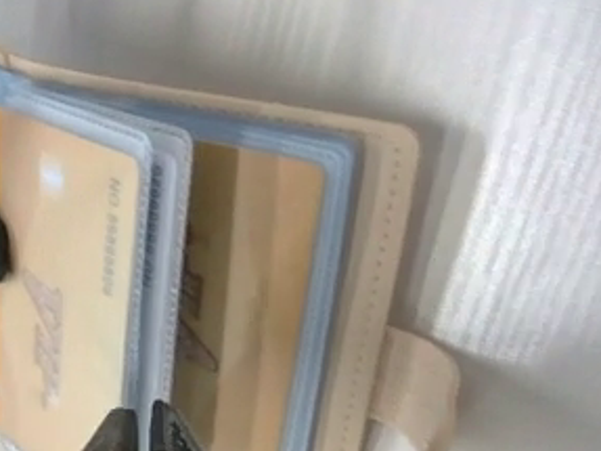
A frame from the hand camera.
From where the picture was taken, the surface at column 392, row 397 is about 7 inches away.
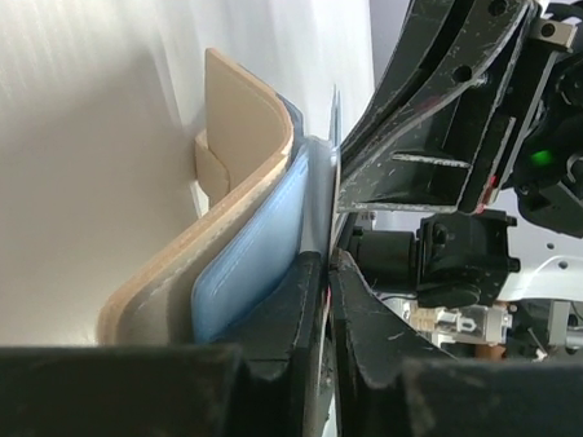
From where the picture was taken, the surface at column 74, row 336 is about 6 inches away.
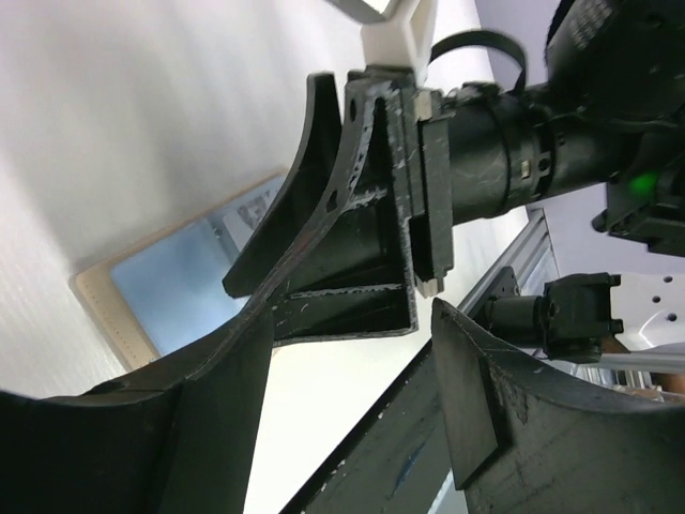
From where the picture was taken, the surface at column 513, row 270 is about 23 inches away.
